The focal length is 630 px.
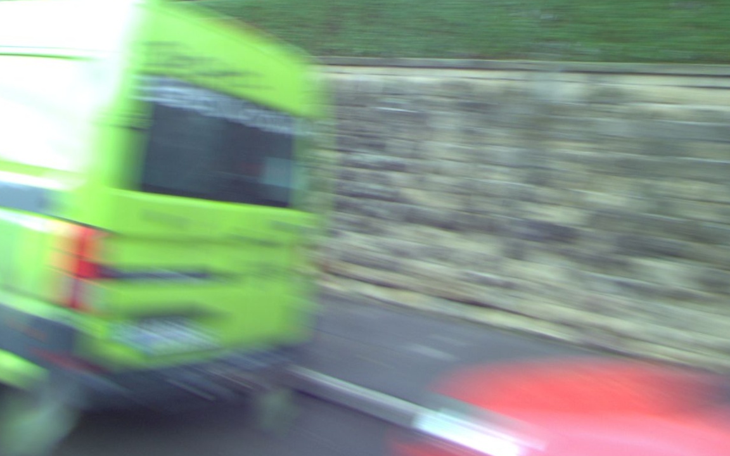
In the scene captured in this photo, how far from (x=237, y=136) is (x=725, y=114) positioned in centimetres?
494

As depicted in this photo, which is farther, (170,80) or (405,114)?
(405,114)

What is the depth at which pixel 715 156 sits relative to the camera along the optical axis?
6.06m

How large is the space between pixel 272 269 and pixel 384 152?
13.8 ft

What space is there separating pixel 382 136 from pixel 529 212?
7.46ft

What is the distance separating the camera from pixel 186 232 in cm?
370

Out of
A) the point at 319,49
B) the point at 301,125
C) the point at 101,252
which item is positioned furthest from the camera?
the point at 319,49

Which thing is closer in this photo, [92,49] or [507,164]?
[92,49]

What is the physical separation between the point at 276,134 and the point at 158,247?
1.28m

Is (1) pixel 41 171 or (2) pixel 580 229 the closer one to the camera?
(1) pixel 41 171

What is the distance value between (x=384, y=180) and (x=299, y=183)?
11.6 feet

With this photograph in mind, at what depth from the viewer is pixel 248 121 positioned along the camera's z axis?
3957 millimetres

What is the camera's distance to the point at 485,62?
7.52 meters

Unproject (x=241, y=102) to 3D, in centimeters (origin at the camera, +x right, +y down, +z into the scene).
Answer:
(-77, -75, 393)

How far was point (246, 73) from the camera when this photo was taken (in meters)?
3.94

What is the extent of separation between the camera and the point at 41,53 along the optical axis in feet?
12.0

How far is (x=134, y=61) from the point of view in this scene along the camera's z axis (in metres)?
3.38

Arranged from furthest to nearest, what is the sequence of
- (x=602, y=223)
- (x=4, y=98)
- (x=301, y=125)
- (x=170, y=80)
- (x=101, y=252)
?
(x=602, y=223), (x=301, y=125), (x=4, y=98), (x=170, y=80), (x=101, y=252)

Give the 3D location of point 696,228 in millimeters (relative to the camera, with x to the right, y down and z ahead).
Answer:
(3283, 13, 6027)

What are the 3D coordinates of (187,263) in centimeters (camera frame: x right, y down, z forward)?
(-103, 20, 375)

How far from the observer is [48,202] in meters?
3.41

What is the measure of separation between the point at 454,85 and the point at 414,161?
106 cm

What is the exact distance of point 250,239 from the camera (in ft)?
13.4
